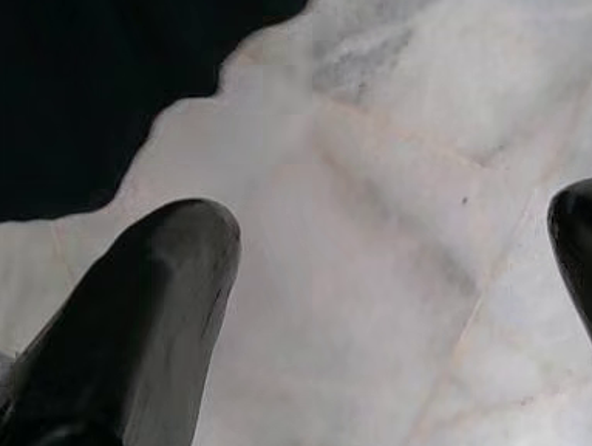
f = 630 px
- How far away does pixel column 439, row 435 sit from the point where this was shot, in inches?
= 24.4
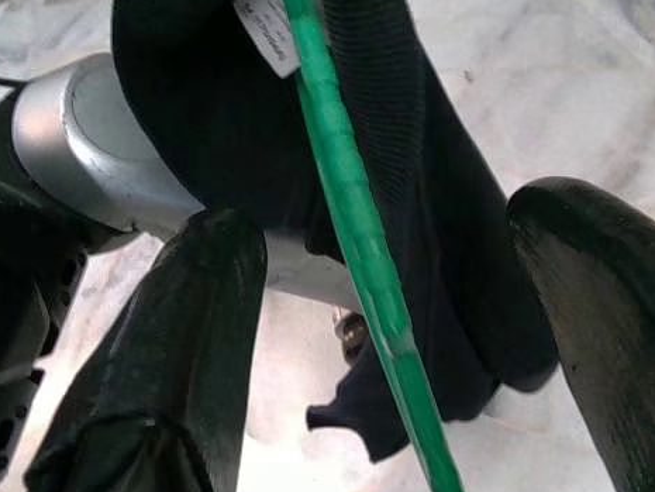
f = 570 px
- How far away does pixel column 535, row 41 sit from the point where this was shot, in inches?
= 37.2
